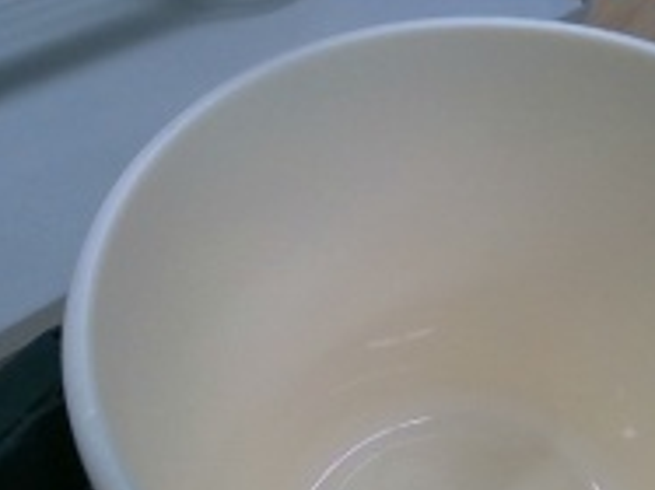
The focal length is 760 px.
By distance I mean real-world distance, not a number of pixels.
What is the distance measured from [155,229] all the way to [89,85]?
175mm

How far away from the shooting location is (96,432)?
0.064m

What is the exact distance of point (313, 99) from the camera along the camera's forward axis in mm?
99

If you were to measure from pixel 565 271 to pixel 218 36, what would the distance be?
18.0 centimetres

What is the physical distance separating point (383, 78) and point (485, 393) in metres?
0.069

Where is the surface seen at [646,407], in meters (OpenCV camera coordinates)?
(0.051, 0.026, 0.116)

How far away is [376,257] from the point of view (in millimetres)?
120

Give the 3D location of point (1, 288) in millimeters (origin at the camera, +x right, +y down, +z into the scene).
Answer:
(-79, 11, 194)

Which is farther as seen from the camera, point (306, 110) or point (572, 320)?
point (572, 320)

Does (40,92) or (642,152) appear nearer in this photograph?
(642,152)

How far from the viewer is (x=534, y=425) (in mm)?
139

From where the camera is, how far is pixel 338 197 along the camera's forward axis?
0.356 feet

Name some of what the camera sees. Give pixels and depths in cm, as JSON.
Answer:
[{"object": "cup", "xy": [516, 334], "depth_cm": 13.2}]

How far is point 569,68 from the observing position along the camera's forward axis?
99 mm

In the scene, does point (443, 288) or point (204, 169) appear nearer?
point (204, 169)

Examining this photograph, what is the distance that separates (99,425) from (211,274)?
0.109 ft

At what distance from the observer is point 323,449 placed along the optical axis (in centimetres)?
13.3

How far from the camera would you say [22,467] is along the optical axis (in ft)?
0.227
